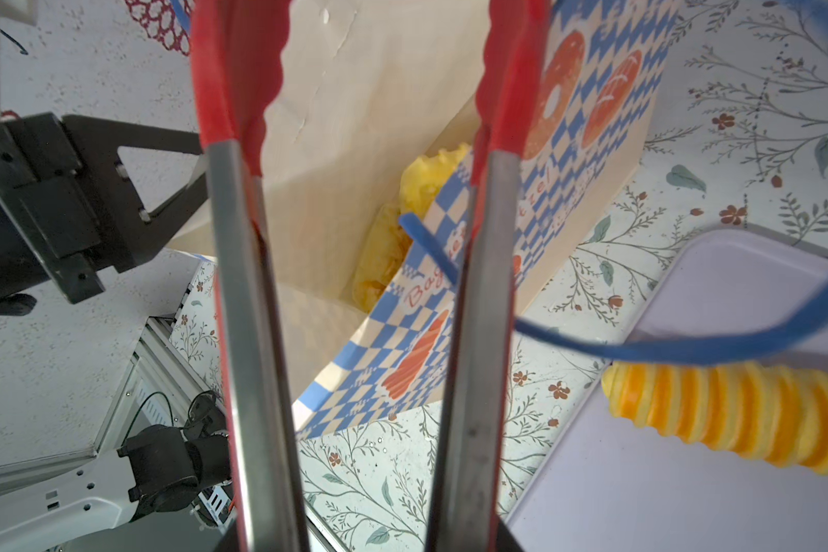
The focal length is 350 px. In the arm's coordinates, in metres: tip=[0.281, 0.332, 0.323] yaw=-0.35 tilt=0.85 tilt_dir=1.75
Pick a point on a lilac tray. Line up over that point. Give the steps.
Lilac tray: pixel (646, 518)
Going straight down, the gripper lands at: (514, 405)
Gap right in the image ≈ 0.096 m
Gap up in the image ≈ -0.081 m
Image right, in the arm's axes = (cos(yaw), sin(yaw)) = (cos(-0.35), sin(-0.35)) = (0.939, -0.343)
Image up, in the arm's axes = (-sin(yaw), cos(yaw)) = (0.343, 0.939)
Move = gap right × image right + gap up × image up = 0.096 × (0.939, -0.343) + (-0.081) × (0.343, 0.939) = (0.062, -0.109) m
Target = tip + move = (0.281, 0.332) + (0.062, -0.109) = (0.343, 0.223) m
Distance to move = √(0.062² + (-0.109)²) = 0.125 m
Lined up to begin with (within 0.02 m)? 0.125 ≥ 0.02, so no
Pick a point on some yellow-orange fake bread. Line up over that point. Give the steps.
Yellow-orange fake bread: pixel (777, 414)
Going straight down, the gripper lands at: (514, 405)
Gap right in the image ≈ 0.174 m
Gap up in the image ≈ 0.003 m
Image right, in the arm's axes = (cos(yaw), sin(yaw)) = (cos(-0.35), sin(-0.35)) = (0.939, -0.343)
Image up, in the arm's axes = (-sin(yaw), cos(yaw)) = (0.343, 0.939)
Move = gap right × image right + gap up × image up = 0.174 × (0.939, -0.343) + 0.003 × (0.343, 0.939) = (0.164, -0.057) m
Target = tip + move = (0.281, 0.332) + (0.164, -0.057) = (0.445, 0.275) m
Distance to move = √(0.164² + (-0.057)²) = 0.174 m
Lined up to begin with (within 0.02 m)? 0.174 ≥ 0.02, so no
